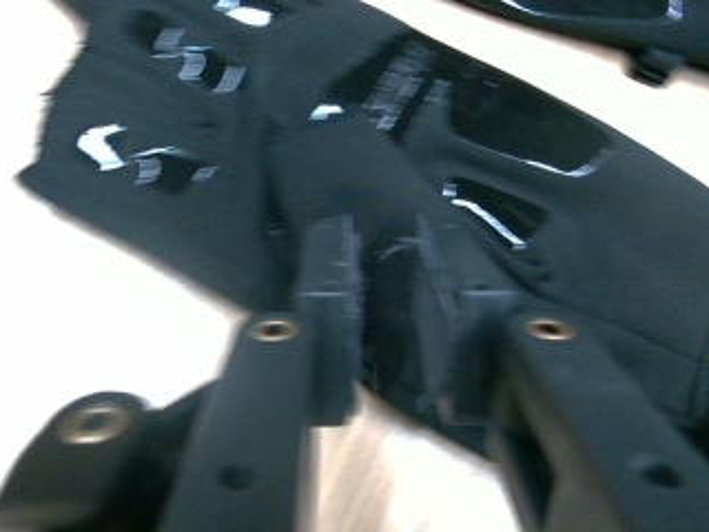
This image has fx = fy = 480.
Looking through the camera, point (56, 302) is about 4.8 inches away.
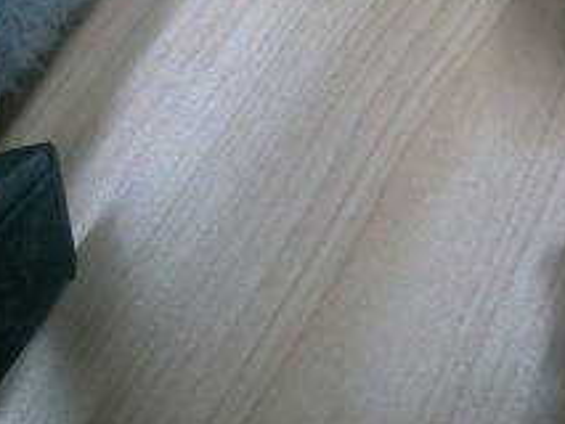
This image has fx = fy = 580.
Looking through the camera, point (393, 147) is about 4.1 inches away.
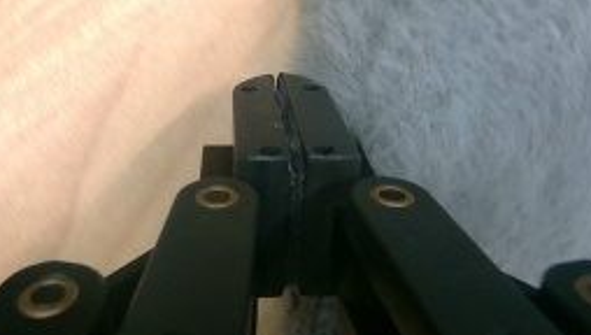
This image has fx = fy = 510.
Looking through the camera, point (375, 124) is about 4.1 inches away.
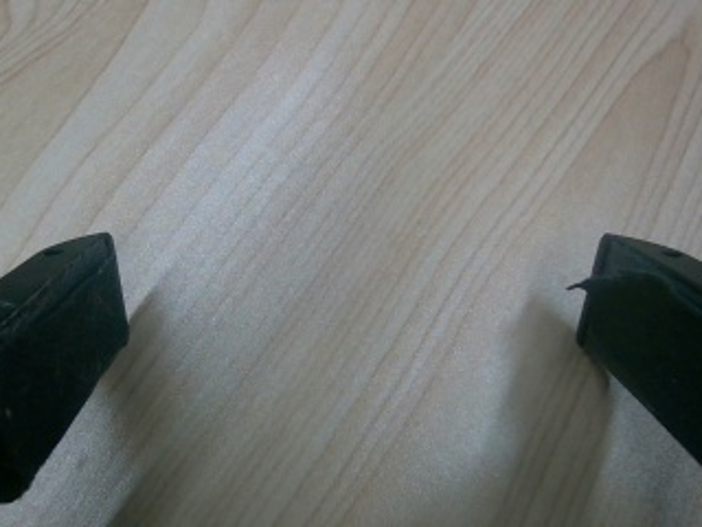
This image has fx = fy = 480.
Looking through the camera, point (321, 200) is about 4.2 inches away.
